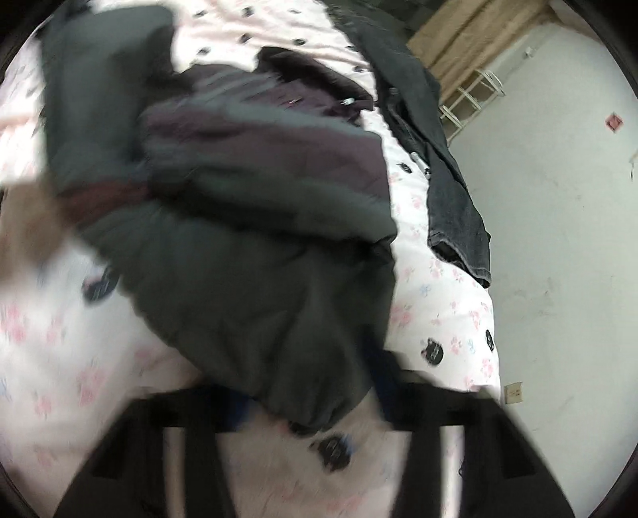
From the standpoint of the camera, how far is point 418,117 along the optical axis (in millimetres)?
425

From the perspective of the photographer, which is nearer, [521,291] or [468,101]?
[521,291]

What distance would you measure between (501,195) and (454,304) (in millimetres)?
1241

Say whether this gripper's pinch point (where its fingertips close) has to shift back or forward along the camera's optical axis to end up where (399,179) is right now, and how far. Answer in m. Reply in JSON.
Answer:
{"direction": "forward", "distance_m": 0.195}

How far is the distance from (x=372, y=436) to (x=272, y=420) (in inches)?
2.98

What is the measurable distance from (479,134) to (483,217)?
66.7 cm

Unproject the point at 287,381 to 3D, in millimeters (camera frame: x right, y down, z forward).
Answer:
(-13, 60, 115)

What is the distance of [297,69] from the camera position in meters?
0.30

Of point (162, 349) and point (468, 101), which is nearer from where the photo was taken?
point (162, 349)

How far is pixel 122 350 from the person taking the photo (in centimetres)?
10.8

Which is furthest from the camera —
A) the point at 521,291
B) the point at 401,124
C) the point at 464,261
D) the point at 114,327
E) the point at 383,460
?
the point at 521,291

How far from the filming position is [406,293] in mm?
226

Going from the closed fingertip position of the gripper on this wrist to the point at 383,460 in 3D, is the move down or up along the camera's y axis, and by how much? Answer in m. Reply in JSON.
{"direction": "down", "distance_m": 0.108}

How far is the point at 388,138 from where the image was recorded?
394 millimetres

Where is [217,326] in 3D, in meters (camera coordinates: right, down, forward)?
(-0.050, 0.032, 0.118)

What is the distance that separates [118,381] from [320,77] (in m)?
0.44

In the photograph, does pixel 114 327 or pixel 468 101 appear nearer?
pixel 114 327

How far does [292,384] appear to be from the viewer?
11.6 centimetres

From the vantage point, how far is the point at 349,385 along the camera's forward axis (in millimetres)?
117

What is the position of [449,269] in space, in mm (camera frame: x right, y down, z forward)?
(171, 5, 273)

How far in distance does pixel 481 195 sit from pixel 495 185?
112mm

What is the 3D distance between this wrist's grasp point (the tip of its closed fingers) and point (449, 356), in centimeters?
17.0

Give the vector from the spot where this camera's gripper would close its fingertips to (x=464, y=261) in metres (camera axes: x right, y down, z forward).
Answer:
(0.203, -0.043, 0.153)

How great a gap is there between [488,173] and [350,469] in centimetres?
160.0

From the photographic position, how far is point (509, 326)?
0.80 m

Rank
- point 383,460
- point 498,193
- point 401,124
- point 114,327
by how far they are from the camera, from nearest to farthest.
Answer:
point 114,327
point 383,460
point 401,124
point 498,193

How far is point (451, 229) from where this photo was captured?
0.31 m
